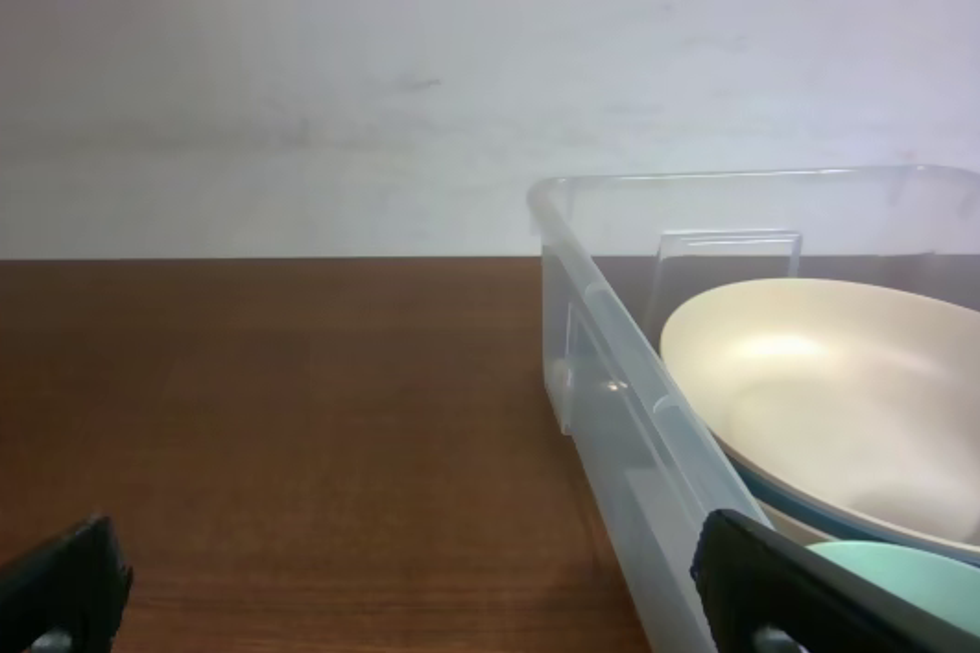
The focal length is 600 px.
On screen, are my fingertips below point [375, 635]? no
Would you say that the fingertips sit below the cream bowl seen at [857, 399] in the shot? yes
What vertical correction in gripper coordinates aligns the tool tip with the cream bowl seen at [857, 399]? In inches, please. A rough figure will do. 4 down
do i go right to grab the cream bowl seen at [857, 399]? yes
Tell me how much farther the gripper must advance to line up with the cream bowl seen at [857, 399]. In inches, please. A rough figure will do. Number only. 9
